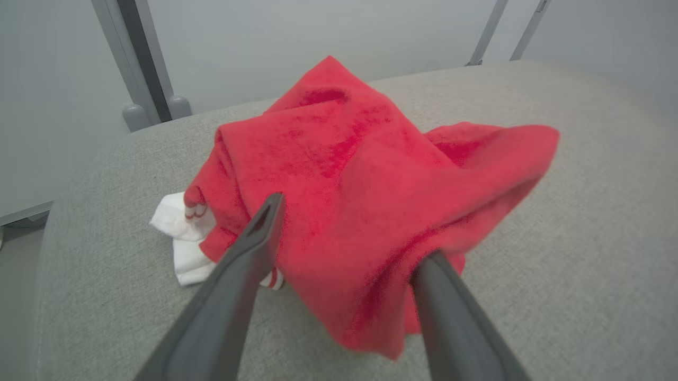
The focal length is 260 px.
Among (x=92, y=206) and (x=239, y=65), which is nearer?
(x=92, y=206)

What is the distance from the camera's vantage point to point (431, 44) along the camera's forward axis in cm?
82.1

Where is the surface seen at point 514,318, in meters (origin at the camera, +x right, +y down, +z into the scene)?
(0.102, 0.075, 0.145)

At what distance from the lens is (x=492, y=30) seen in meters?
0.918

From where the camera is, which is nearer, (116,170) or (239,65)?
(116,170)

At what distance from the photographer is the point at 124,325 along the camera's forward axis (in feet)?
0.437

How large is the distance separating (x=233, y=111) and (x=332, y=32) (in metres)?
0.434

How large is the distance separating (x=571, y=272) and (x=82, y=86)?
68.3 centimetres

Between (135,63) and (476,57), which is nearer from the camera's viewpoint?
(135,63)

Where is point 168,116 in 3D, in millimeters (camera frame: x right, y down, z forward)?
(-355, -153, 537)

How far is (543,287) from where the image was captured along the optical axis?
15.9 cm

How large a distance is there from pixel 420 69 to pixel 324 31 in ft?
1.349

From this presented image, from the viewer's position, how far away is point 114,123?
48.2 centimetres

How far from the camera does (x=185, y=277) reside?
14.4 centimetres

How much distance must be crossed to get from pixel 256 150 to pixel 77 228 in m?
0.163

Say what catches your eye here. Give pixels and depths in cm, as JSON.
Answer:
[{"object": "seat", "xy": [583, 238], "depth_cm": 19.1}]

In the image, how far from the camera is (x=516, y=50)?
0.880 metres

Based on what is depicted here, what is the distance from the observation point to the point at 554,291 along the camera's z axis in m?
0.158
